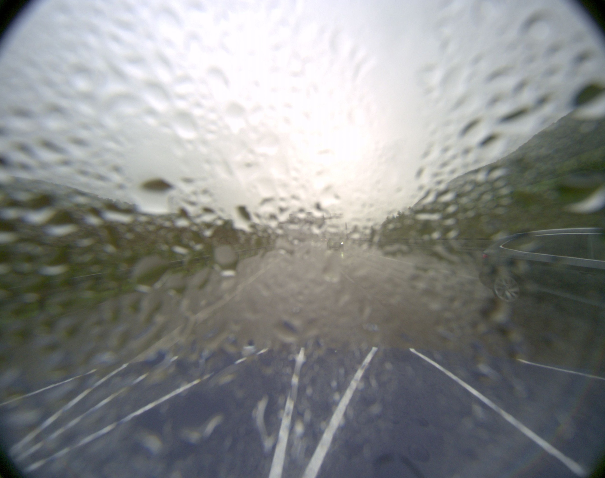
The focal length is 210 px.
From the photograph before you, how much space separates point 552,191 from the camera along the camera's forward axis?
37.4m

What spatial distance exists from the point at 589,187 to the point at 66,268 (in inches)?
2381

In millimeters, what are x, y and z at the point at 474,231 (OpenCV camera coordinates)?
(34262, -1961, 42587)

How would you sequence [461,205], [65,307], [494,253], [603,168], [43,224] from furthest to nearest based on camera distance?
[461,205] > [603,168] > [43,224] > [65,307] > [494,253]

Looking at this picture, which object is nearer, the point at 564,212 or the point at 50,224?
the point at 50,224

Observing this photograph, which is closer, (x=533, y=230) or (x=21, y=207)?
(x=21, y=207)

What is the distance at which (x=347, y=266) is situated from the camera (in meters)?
12.0

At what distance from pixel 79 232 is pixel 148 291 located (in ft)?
30.8

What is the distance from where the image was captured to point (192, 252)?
18730 mm

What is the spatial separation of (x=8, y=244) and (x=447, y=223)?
72.6 m

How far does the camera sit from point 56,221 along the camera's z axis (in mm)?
12341

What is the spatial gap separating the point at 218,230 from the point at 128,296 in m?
30.3

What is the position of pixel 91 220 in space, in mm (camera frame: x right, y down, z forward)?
(-14661, -1443, 14679)

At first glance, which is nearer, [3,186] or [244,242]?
[3,186]

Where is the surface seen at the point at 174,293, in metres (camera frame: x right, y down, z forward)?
(-4.26, 1.70, 6.99)

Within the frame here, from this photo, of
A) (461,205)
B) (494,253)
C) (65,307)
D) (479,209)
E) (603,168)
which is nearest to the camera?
(494,253)

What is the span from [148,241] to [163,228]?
6073 mm

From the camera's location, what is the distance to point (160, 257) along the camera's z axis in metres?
14.6

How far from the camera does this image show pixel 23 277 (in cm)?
757

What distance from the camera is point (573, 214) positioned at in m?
29.2

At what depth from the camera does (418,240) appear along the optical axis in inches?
751

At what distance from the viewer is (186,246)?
19.3 meters

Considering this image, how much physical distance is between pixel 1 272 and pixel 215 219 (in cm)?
3177
